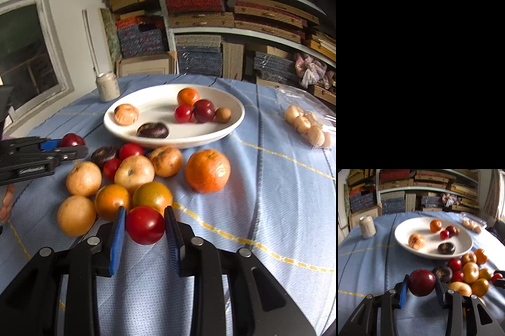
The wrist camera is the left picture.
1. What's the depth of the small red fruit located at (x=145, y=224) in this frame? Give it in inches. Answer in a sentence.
The distance between the lens and the small red fruit located at (x=145, y=224) is 4.2 in.
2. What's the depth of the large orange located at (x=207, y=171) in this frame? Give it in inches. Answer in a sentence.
The distance between the lens and the large orange located at (x=207, y=171) is 5.8 in.
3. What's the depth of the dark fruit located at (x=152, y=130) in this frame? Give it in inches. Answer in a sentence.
The distance between the lens and the dark fruit located at (x=152, y=130) is 8.8 in.
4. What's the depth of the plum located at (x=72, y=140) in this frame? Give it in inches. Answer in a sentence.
The distance between the lens and the plum located at (x=72, y=140) is 8.6 in.
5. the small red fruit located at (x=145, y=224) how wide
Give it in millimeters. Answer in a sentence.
The true width of the small red fruit located at (x=145, y=224) is 30 mm.
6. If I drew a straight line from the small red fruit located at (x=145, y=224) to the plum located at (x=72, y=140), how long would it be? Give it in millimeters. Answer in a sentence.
The small red fruit located at (x=145, y=224) and the plum located at (x=72, y=140) are 175 mm apart.
